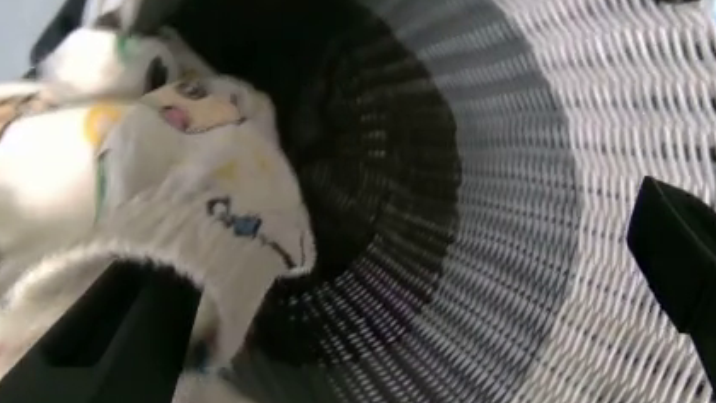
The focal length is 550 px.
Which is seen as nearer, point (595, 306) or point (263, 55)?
point (595, 306)

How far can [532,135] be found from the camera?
1.496ft

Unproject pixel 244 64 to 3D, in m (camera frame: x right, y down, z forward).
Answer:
(-0.115, -0.139, 0.571)

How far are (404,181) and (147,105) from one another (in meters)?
0.47

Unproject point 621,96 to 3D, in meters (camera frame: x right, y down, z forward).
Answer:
(0.173, -0.069, 0.355)

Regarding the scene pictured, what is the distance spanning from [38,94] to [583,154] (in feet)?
1.21

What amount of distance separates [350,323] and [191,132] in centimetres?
49.5

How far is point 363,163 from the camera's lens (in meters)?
0.64

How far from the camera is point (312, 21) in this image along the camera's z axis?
547 millimetres

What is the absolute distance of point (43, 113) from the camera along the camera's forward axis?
15.5 centimetres

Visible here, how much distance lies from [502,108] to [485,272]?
0.16 m

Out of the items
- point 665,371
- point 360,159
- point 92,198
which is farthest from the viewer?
point 360,159

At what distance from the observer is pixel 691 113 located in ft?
1.05

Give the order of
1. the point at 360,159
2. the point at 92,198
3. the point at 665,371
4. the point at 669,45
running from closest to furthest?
the point at 92,198
the point at 669,45
the point at 665,371
the point at 360,159

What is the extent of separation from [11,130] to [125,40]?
4.0cm

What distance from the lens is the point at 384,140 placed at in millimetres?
617

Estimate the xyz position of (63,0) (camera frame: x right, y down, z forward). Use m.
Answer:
(-0.280, -0.191, 0.542)

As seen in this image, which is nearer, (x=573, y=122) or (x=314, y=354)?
(x=573, y=122)

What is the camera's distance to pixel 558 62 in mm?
381

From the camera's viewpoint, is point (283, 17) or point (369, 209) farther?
point (369, 209)

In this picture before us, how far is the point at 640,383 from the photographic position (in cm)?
38.2

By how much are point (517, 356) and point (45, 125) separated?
0.42 meters

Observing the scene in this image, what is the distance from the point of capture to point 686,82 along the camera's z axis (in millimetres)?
307
